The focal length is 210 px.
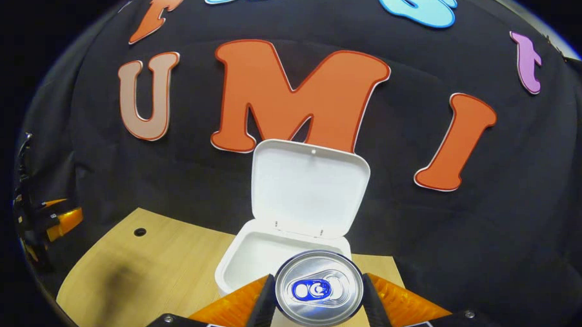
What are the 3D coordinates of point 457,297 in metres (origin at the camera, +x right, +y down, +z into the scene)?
(0.583, 0.521, 0.395)

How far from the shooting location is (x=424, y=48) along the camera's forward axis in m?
0.298

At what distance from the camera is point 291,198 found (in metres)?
0.347

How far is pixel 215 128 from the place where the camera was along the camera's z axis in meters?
0.439

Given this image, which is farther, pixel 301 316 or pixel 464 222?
pixel 464 222

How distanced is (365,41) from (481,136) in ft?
1.243

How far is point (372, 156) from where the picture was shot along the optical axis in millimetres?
430

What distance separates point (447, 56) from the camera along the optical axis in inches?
11.49

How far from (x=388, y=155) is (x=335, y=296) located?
389 mm

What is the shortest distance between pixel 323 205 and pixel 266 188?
0.342ft

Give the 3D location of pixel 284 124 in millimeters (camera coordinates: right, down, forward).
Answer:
(-14, -90, 415)

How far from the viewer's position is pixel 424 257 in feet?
1.811

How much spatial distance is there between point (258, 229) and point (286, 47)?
1.276ft

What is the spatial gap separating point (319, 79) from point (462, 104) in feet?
1.079

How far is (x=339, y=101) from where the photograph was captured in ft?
1.249

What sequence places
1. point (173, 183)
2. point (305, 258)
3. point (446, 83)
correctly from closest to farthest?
1. point (305, 258)
2. point (446, 83)
3. point (173, 183)

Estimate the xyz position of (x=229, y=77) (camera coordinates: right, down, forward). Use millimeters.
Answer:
(-129, -202, 378)

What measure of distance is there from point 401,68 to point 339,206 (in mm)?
335

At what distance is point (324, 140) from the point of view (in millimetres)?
421

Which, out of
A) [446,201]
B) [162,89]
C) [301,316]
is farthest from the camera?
[446,201]

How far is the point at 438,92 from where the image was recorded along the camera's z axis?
33.6cm

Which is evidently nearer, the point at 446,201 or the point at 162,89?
the point at 162,89

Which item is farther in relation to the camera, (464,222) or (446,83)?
(464,222)
